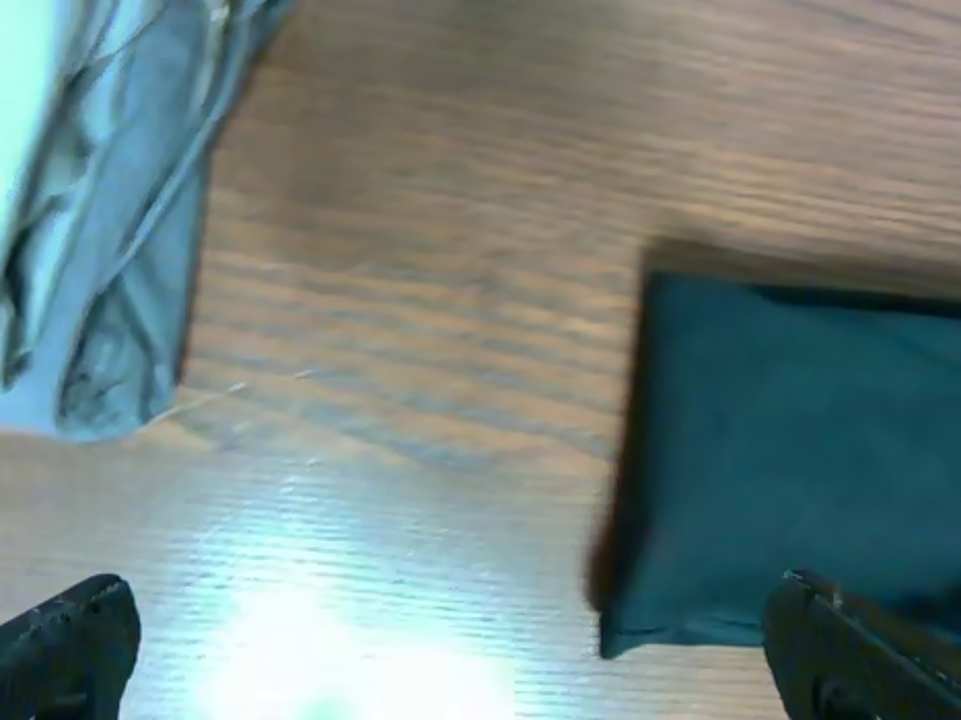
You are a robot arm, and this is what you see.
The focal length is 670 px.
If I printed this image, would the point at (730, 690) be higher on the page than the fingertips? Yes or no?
no
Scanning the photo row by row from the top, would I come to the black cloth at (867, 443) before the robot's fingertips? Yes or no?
yes
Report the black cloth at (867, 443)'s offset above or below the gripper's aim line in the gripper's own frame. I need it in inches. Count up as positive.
-3.1
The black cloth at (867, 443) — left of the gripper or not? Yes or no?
no
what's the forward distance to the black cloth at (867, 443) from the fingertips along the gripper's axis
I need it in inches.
6.5
